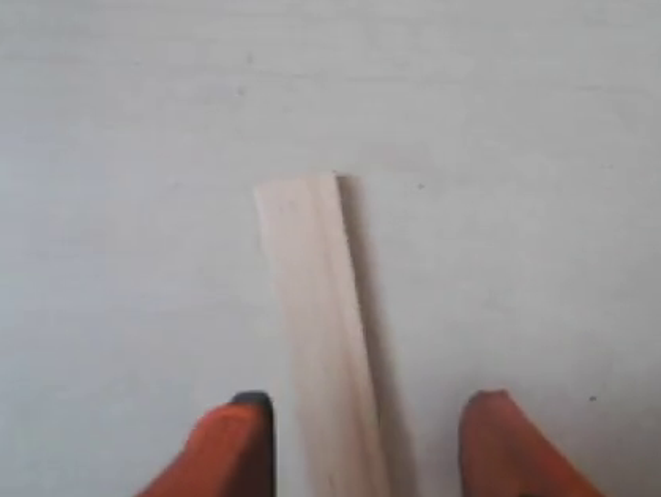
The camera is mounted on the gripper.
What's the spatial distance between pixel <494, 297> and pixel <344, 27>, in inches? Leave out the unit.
2.7
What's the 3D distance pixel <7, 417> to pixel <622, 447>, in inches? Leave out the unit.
5.2
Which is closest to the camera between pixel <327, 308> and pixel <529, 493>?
pixel <529, 493>
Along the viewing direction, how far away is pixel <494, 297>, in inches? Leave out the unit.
6.8
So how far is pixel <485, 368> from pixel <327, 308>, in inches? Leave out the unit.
1.5
